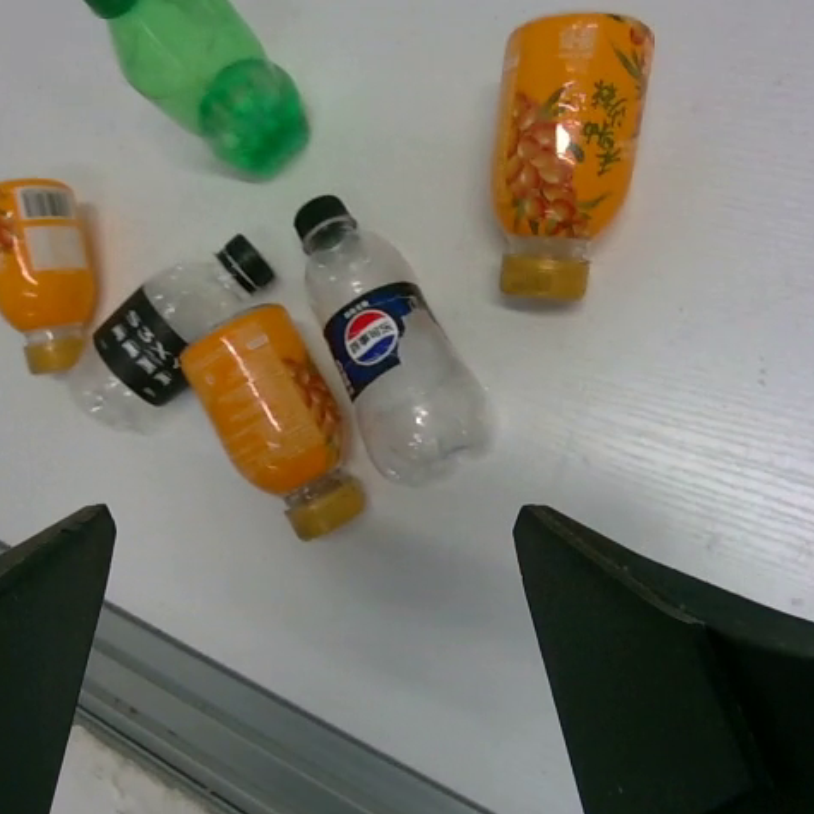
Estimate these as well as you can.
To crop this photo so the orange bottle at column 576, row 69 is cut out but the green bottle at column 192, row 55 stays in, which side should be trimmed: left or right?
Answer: right
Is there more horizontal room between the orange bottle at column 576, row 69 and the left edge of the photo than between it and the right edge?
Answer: yes
